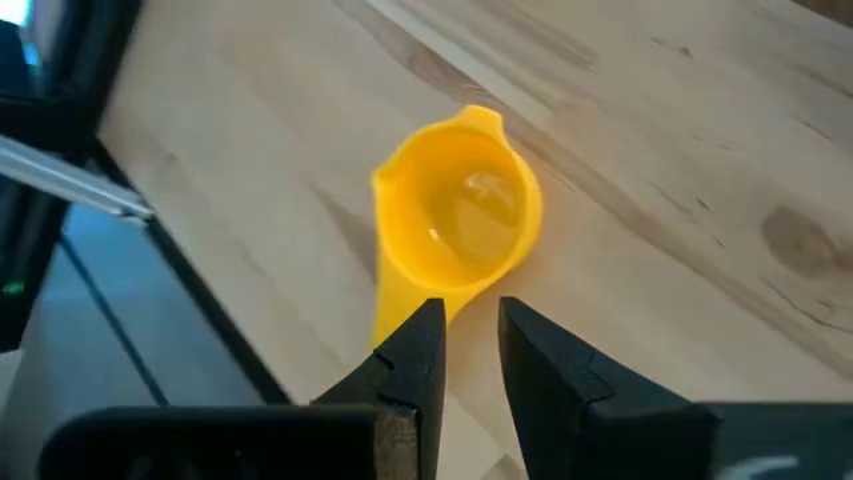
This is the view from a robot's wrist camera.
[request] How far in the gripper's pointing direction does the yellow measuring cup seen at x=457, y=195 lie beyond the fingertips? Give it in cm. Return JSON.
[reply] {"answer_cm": 11.7}
